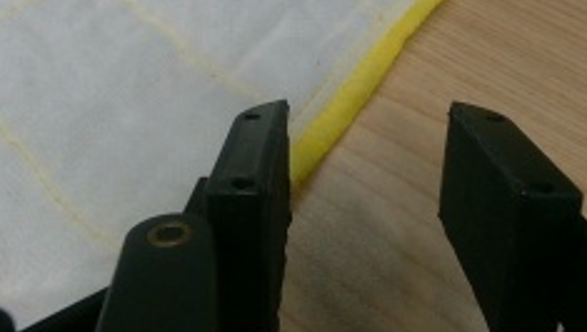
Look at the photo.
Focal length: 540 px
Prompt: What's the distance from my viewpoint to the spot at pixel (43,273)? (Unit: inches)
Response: roughly 4.5 inches

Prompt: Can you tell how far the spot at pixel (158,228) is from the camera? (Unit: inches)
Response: roughly 2.8 inches

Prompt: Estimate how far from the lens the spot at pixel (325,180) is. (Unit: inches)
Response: roughly 5.1 inches

